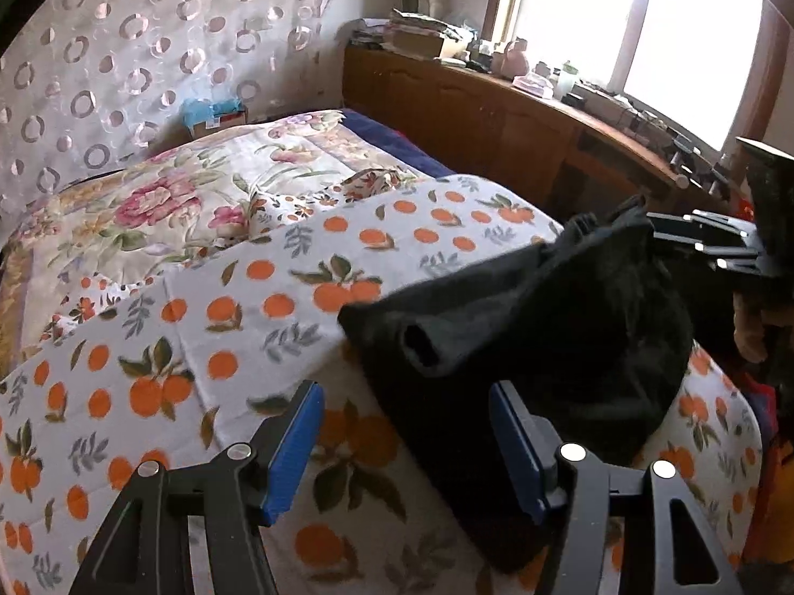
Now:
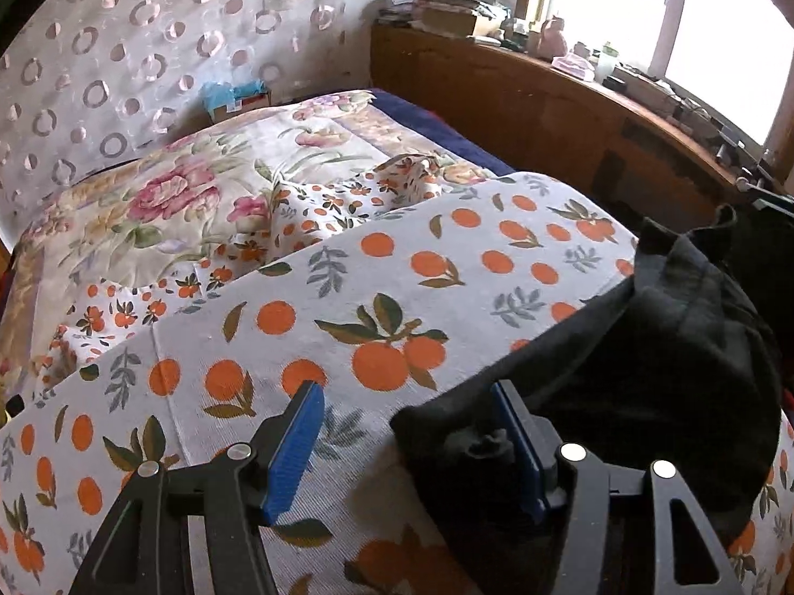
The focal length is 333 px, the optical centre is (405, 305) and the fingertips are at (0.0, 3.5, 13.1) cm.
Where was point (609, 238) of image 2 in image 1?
[528, 222]
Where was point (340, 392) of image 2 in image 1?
[304, 313]
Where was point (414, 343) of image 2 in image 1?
[358, 285]
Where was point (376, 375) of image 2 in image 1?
[330, 303]
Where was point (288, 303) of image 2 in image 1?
[269, 261]
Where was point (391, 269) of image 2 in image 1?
[345, 239]
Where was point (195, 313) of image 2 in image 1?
[198, 269]
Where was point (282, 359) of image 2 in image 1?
[264, 295]
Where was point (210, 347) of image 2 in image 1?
[210, 289]
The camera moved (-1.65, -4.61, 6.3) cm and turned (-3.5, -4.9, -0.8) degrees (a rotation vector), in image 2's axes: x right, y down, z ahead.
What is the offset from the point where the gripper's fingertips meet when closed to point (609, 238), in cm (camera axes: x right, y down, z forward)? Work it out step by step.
In image 1: (528, 222)
Lens distortion: too large to triangulate
Estimated depth ≈ 23.6 cm
Right of the camera ≈ 17.1 cm
Down from the camera ≈ -5.6 cm
Offset = (right, down, depth) − fingertips = (17.1, -5.6, 23.6) − (0.0, 3.5, 13.1) = (17.1, -9.1, 10.5) cm
If I closed now, would that point be between the fingertips? no
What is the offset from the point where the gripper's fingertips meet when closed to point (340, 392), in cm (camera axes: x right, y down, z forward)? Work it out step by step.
In image 1: (304, 313)
Lens distortion: small
Corrected for the turn = (304, 313) rotated by (3.5, 4.9, 0.8) degrees = (334, 292)
Parallax in y = 292 − 392 = -100 px
Pixels from centre = 292 − 305 = -13 px
Depth = (focal length × move down − pixels from centre × move ahead) / parallax = (333 × (-4.61) − (-13) × 6.3) / (-100) = (-1535.13 − (-81.9)) / (-100) = -1453.23 / (-100) = 14.5 cm
Right of the camera ≈ -3.0 cm
Down from the camera ≈ 4.0 cm
Offset = (right, down, depth) − fingertips = (-3.0, 4.0, 14.5) − (0.0, 3.5, 13.1) = (-3.0, 0.5, 1.4) cm
If I closed now, would that point be between the fingertips? maybe
